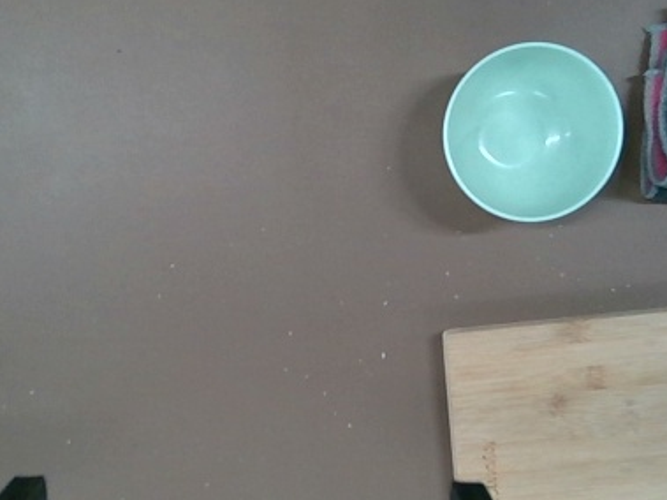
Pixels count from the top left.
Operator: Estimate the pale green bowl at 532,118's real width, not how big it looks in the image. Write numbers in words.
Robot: twelve centimetres
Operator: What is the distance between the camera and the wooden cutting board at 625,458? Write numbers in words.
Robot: fifty-two centimetres
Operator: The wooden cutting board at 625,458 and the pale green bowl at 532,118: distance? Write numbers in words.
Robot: twenty-seven centimetres
